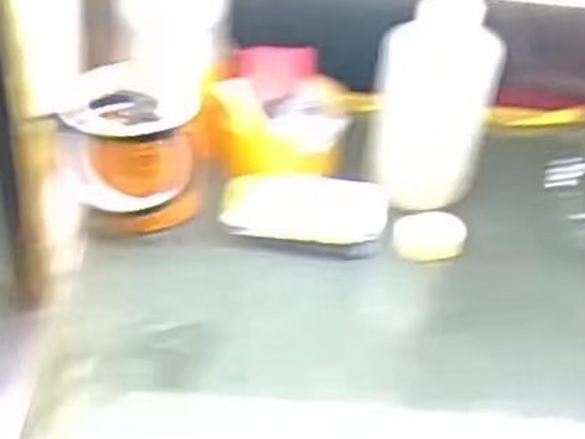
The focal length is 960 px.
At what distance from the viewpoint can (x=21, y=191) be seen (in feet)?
1.97

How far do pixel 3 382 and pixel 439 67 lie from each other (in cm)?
38.4

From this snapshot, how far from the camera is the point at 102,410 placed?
1.990 ft

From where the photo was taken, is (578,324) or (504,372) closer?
(504,372)

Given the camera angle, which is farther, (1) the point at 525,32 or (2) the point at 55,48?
(1) the point at 525,32

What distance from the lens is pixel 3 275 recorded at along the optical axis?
25.76 inches

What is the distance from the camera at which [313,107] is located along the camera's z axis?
0.77 metres

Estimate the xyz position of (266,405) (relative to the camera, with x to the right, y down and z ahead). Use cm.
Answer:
(-1.7, 12.4, 63.8)

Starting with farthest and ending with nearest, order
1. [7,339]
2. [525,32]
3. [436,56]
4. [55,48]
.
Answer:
[525,32], [55,48], [436,56], [7,339]

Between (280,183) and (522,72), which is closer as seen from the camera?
(280,183)

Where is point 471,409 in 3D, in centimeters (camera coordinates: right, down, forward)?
(12.3, 13.0, 65.8)

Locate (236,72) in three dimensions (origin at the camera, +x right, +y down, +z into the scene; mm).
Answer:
(-46, -121, 787)

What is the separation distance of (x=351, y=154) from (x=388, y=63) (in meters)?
0.10

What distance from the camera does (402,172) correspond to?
0.76 m

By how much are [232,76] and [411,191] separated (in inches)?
6.83

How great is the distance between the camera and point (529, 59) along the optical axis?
138.9 centimetres

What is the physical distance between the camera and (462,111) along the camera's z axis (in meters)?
0.74

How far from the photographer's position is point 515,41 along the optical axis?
1389mm

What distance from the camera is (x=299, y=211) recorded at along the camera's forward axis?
2.442 ft

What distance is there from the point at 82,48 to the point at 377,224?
0.985 ft

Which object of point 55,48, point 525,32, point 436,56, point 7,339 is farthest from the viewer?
point 525,32

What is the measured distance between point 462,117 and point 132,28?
262mm

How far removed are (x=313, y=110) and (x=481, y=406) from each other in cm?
26.8
